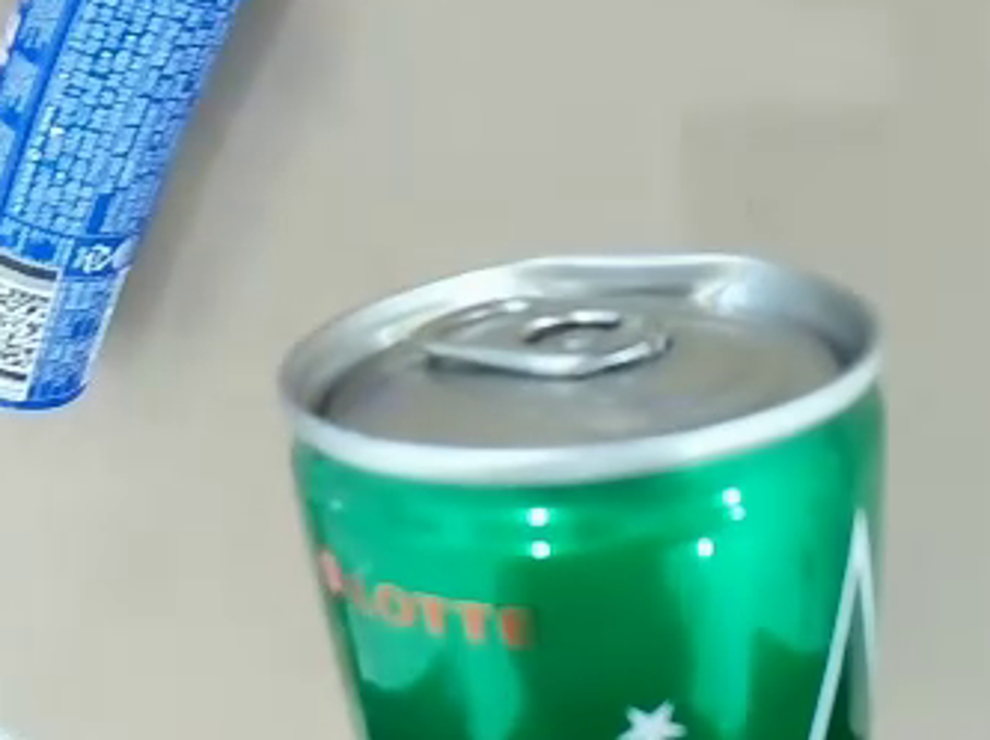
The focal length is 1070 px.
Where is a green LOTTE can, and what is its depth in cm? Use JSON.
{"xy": [587, 476], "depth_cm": 8.2}
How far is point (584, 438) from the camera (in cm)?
8.9
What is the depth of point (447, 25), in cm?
24.2
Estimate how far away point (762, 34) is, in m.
0.238
